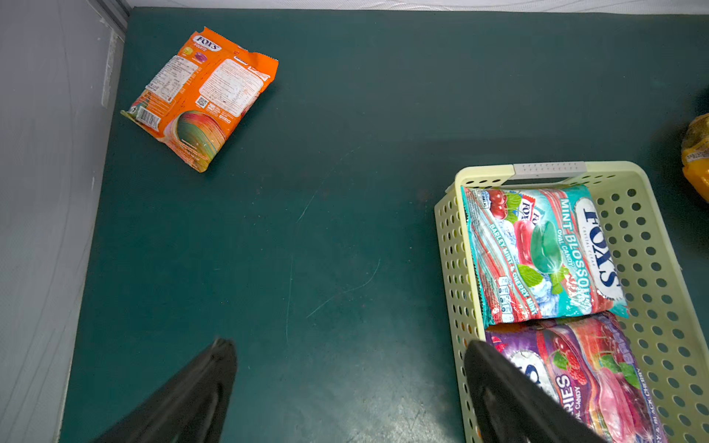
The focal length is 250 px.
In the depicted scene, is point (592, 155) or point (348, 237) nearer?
point (348, 237)

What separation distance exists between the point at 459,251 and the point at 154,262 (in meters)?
0.342

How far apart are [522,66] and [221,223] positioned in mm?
488

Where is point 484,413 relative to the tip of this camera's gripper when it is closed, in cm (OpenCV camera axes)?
(4.4, 1.1, -1.4)

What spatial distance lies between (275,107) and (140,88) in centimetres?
18.7

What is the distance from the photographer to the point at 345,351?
0.916ft

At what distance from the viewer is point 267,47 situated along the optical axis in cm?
36.8

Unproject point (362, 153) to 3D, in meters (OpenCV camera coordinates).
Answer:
(0.015, -0.078, 0.335)

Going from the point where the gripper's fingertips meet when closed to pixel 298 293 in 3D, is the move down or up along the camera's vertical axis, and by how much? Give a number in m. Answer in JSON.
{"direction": "down", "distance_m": 0.036}

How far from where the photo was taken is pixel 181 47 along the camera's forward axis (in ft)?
1.182

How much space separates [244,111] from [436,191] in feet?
0.892

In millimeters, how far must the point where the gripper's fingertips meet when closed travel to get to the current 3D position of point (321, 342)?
206

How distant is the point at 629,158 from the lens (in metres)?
0.356

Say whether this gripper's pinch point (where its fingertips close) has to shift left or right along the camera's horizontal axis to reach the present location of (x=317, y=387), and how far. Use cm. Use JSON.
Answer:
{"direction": "left", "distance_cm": 3.7}

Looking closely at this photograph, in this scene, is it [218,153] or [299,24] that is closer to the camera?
[218,153]

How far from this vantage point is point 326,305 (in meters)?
0.289

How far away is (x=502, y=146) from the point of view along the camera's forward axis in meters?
0.349

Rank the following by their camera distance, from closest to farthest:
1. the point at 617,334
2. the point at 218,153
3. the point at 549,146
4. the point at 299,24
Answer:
the point at 617,334 → the point at 218,153 → the point at 549,146 → the point at 299,24

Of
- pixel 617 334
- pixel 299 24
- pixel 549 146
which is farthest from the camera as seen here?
pixel 299 24

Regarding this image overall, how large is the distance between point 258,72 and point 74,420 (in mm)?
417

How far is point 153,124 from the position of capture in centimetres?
31.2

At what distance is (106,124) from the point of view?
0.338 meters

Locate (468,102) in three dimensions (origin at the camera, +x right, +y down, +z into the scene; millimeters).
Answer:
(172, -153, 364)

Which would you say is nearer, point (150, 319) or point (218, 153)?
point (150, 319)

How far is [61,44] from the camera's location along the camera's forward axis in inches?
11.74

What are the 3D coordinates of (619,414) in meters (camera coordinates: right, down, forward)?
(0.237, 0.166, 0.219)

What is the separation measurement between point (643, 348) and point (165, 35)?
705 millimetres
